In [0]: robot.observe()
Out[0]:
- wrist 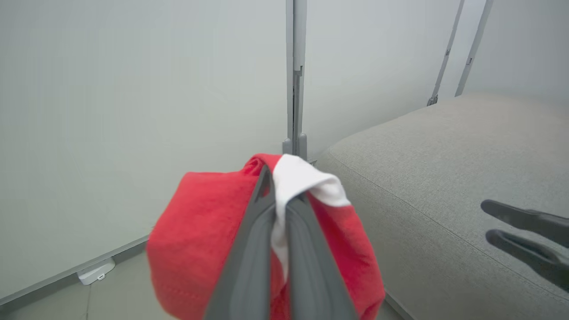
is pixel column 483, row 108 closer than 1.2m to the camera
yes

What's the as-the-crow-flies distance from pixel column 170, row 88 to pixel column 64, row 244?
around 0.505m

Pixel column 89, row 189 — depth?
around 0.531m

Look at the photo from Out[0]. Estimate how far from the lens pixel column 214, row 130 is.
around 0.661m

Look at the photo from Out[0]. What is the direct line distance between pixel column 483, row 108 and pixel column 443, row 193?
around 0.580m

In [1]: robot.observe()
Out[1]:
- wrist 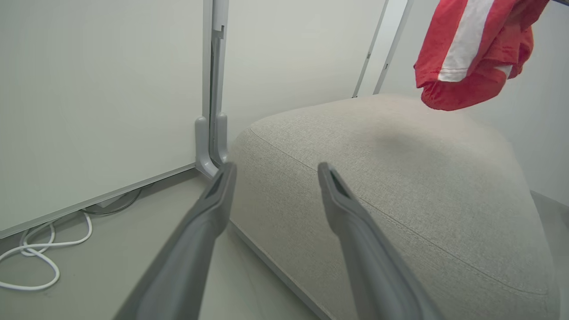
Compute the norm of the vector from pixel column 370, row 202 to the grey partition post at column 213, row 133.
around 0.586m

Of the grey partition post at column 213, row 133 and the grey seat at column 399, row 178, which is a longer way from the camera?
the grey partition post

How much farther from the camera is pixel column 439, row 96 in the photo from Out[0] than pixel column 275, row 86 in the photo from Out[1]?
0.448m

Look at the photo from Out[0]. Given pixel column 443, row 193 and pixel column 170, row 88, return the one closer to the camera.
pixel column 443, row 193

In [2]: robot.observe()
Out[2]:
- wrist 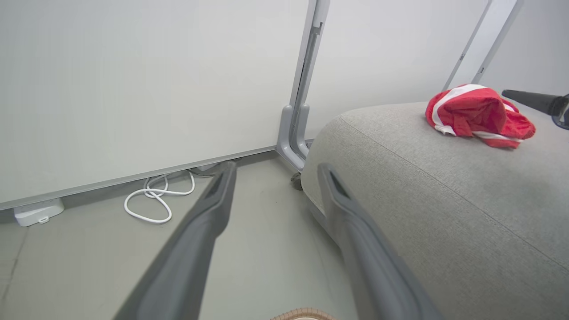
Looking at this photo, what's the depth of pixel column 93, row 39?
around 0.399m

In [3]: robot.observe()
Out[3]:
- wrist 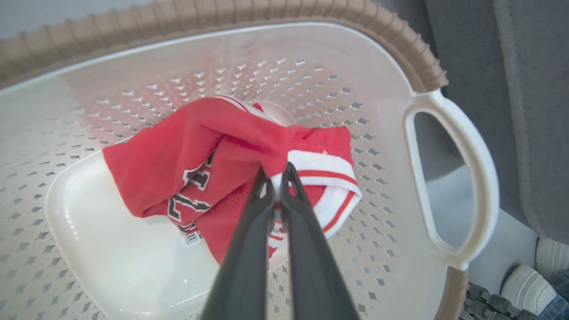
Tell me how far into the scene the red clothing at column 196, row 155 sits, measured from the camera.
around 0.142m

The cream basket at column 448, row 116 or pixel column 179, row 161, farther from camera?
pixel column 179, row 161

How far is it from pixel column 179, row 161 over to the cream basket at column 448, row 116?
around 0.163m

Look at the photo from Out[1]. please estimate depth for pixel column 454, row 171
around 0.358m

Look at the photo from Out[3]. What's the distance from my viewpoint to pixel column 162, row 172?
around 0.167m

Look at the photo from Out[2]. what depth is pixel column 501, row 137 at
around 0.382m

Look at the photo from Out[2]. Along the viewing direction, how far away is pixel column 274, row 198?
around 0.716m

